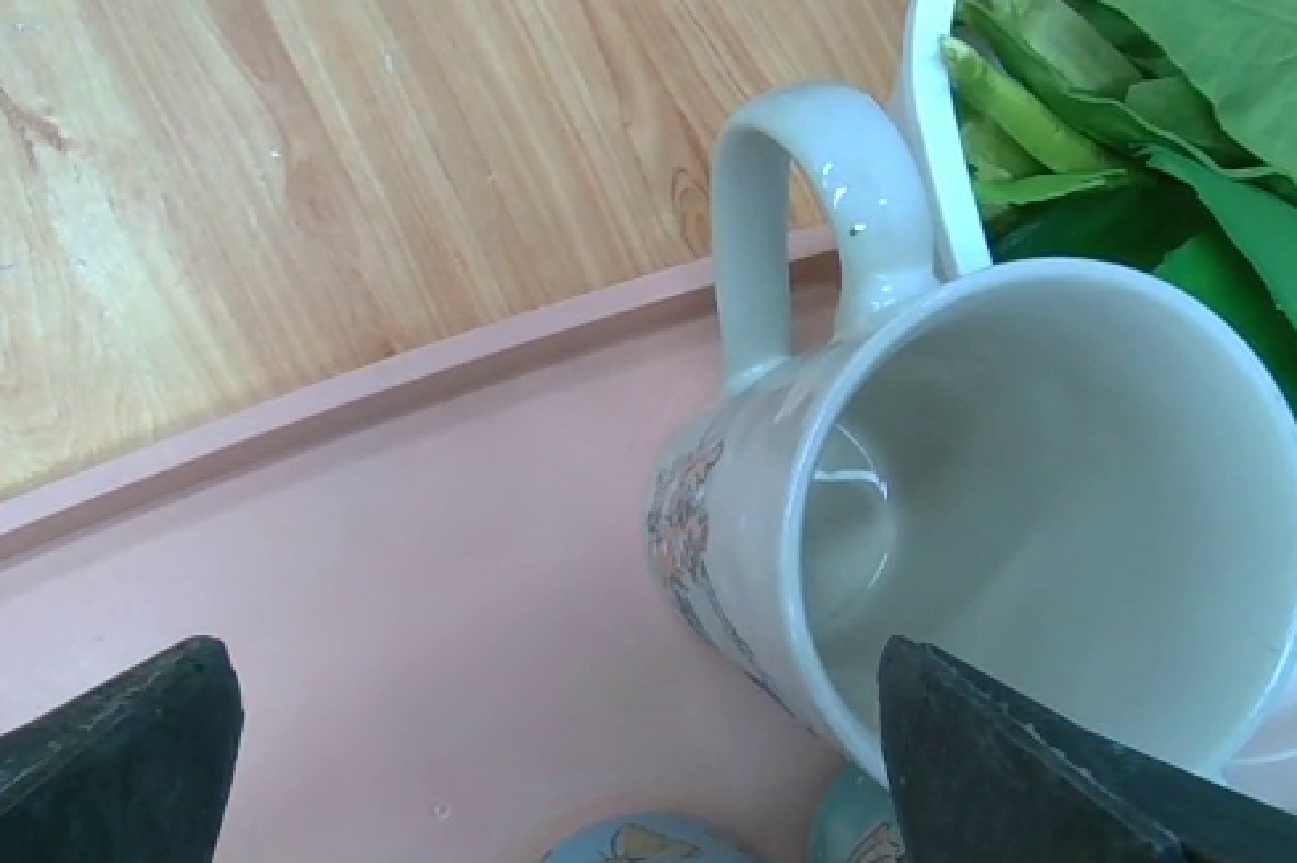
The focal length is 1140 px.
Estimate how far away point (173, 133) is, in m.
0.305
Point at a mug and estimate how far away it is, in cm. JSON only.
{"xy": [996, 480], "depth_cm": 26.5}
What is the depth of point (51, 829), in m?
0.096
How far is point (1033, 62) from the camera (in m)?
0.265
